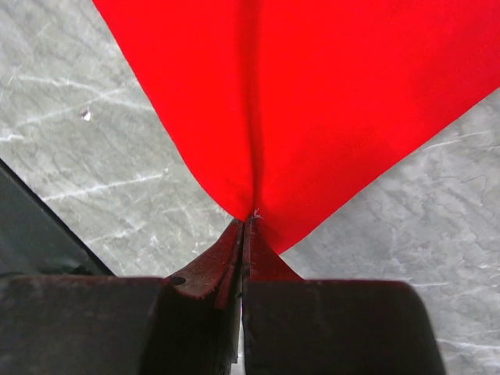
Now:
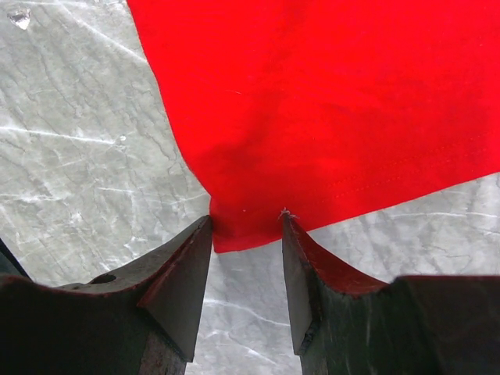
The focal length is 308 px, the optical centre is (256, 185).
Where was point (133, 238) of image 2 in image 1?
[197, 244]
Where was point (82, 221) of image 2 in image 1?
[158, 241]
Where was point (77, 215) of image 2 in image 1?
[154, 237]
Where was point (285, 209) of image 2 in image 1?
moved
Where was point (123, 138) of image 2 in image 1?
[167, 169]
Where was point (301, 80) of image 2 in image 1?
[272, 82]
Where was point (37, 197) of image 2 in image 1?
[125, 232]
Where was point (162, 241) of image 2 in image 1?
[218, 239]
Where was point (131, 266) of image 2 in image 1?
on the gripper
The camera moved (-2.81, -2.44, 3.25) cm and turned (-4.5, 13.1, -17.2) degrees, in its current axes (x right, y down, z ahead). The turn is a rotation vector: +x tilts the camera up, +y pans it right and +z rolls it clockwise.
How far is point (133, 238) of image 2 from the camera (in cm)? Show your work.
Same point in image 1: (197, 244)
Lens distortion: small
Corrected for the turn = (197, 244) rotated by (4.5, -13.1, 17.2) degrees = (109, 191)
Shift in y = 191 − 238 = -47 px
Pixels from centre = 191 − 185 = 6 px
Depth = (focal length × move down − pixels from centre × move ahead) ÷ shift = (308 × (-2.44) − 6 × 3.25) ÷ (-47) = (-751.52 − 19.5) ÷ (-47) = -771.02 ÷ (-47) = 16.4 cm
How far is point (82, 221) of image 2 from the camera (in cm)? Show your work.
Same point in image 1: (158, 241)
Lens distortion: small
Corrected for the turn = (158, 241) rotated by (4.5, -13.1, 17.2) degrees = (65, 176)
Shift in y = 176 − 221 = -45 px
Pixels from centre = 176 − 185 = -9 px
Depth = (focal length × move down − pixels from centre × move ahead) ÷ shift = (308 × (-2.44) − (-9) × 3.25) ÷ (-45) = (-751.52 − (-29.25)) ÷ (-45) = -722.27 ÷ (-45) = 16.1 cm
